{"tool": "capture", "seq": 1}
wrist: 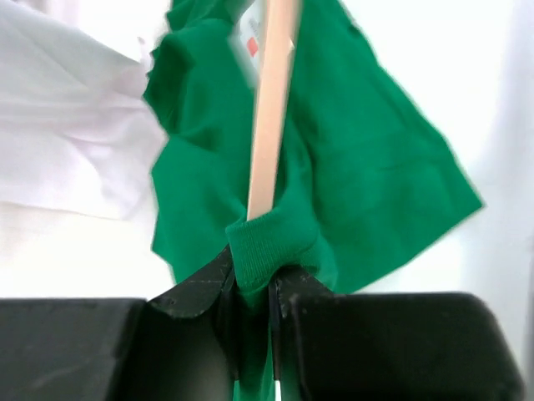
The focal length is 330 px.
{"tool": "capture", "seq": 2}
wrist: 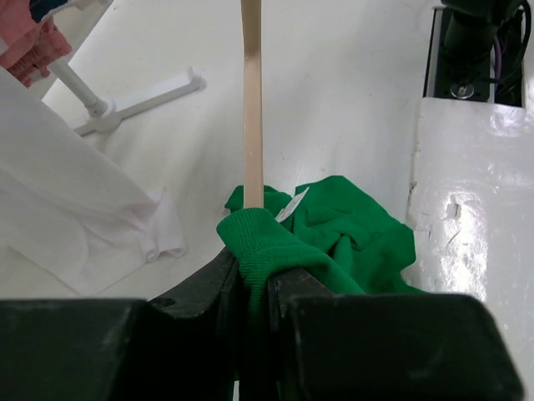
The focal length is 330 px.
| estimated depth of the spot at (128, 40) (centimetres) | 67.5 |
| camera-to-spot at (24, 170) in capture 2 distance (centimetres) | 33.0 |
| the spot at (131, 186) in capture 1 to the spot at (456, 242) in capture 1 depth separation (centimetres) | 8.1 |
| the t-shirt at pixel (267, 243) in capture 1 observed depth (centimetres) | 9.3 |
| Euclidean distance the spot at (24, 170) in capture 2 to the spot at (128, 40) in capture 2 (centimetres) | 46.5 |
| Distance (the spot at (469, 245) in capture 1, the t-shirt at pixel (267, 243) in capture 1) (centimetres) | 22.6 |
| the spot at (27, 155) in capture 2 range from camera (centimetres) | 31.2 |
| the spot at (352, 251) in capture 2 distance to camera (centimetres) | 32.5 |
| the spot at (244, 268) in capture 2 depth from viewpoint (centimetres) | 10.0 |
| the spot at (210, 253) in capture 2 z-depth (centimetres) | 43.1 |
